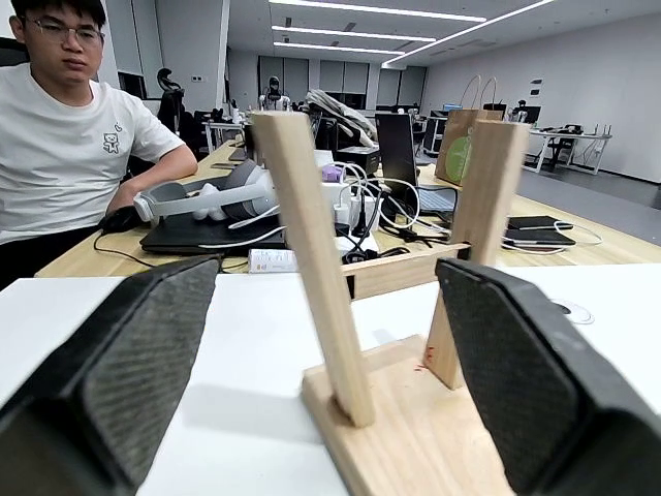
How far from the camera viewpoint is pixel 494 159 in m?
0.19

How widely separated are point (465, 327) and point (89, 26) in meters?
1.03

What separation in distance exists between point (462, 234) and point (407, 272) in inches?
1.75

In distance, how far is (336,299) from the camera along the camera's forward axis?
18.9 centimetres

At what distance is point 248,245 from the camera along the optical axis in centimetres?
55.3

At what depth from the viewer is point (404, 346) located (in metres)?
0.30

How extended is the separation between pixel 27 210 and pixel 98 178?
19.4 cm

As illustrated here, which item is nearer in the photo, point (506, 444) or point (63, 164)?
point (506, 444)

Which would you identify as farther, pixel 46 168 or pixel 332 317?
pixel 46 168

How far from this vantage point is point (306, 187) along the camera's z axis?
0.535 feet

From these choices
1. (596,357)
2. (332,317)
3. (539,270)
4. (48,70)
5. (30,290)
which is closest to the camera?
(596,357)

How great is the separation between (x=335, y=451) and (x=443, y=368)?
10.8 centimetres

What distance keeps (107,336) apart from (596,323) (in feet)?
1.72

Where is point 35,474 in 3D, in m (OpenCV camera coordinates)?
(-0.042, 0.032, 0.044)

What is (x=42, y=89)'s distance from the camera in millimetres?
775

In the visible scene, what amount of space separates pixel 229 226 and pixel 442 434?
0.49m

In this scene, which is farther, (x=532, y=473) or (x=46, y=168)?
(x=46, y=168)

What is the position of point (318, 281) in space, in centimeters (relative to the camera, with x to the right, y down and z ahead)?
(-0.6, 1.5, 18.3)

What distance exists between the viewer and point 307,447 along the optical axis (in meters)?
0.24

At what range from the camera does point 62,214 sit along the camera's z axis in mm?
894

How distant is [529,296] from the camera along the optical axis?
0.212 feet

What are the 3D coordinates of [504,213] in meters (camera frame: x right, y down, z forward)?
(0.110, -0.027, 0.196)

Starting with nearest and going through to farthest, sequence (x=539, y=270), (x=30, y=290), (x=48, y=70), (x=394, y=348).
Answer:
(x=394, y=348), (x=30, y=290), (x=539, y=270), (x=48, y=70)
